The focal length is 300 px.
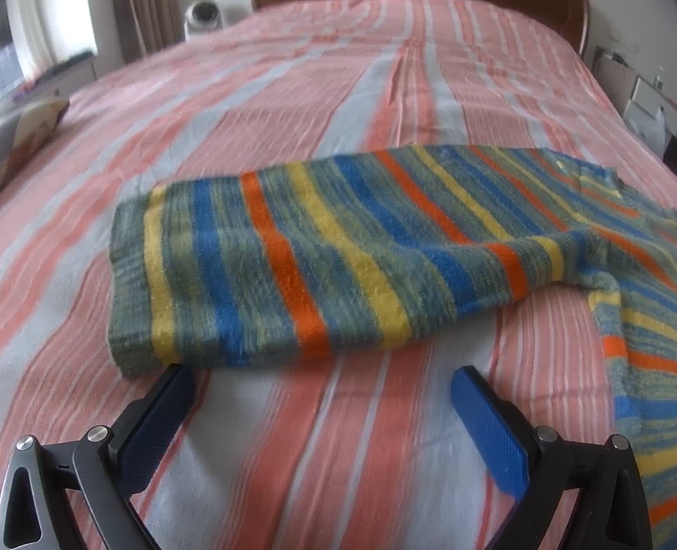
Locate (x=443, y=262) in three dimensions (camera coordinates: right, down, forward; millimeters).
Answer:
(38, -5, 105)

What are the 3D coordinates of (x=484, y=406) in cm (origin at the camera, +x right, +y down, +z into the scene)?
(4.2, 3.7, 7.3)

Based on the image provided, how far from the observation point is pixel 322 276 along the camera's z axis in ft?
0.35

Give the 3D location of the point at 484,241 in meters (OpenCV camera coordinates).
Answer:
(0.071, -0.016, 0.135)

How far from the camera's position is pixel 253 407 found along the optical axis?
0.09 m

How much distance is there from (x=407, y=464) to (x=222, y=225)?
0.391 ft

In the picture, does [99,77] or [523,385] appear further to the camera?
[99,77]

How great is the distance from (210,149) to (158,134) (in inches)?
2.82

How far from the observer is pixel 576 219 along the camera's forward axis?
0.511ft

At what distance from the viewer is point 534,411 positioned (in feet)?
0.28

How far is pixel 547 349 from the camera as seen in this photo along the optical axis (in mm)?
99

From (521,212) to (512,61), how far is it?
0.96 m

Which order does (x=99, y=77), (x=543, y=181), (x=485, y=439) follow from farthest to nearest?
1. (x=99, y=77)
2. (x=543, y=181)
3. (x=485, y=439)

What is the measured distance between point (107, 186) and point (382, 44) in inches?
23.08

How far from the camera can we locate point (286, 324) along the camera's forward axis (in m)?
0.10

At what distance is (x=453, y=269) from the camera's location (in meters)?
0.10

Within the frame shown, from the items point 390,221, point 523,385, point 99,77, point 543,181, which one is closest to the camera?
point 523,385

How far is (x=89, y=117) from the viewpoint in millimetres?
264

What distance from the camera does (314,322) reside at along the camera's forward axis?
0.314ft

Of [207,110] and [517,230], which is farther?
[207,110]

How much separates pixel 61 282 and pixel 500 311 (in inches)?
8.18

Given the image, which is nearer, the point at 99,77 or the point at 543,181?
the point at 543,181

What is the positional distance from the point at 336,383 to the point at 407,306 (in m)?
0.03
